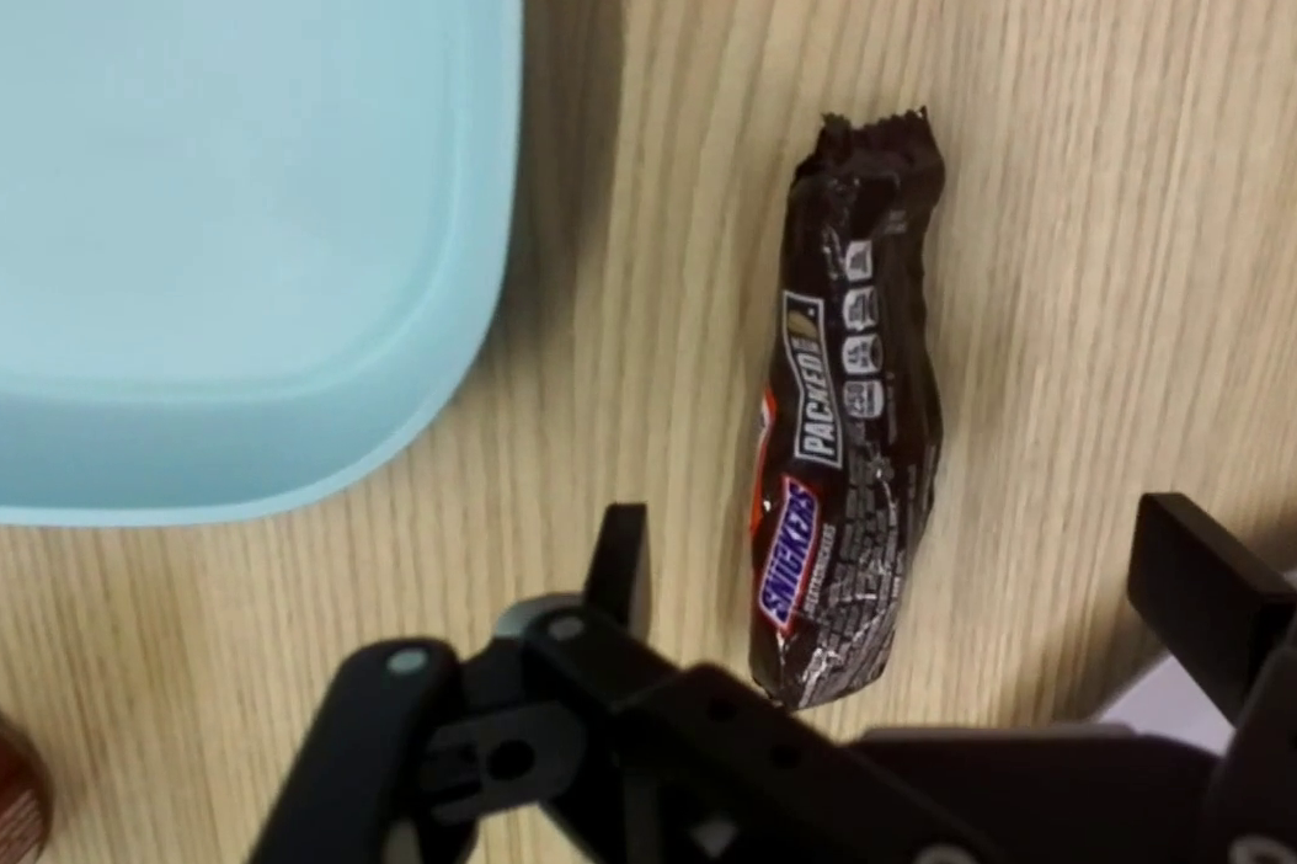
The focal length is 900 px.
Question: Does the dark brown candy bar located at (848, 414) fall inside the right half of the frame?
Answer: Yes

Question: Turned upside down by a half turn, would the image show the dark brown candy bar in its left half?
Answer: Yes

